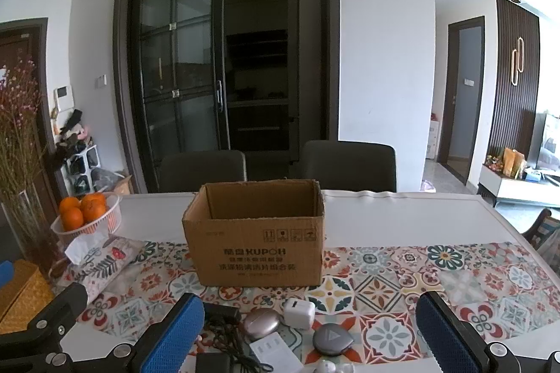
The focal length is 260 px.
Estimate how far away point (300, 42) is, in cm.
143.7
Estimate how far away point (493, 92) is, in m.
1.971
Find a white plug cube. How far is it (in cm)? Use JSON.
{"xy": [299, 312], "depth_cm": 37.2}
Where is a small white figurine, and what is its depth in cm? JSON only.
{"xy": [329, 371], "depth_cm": 30.4}
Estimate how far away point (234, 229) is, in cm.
39.6
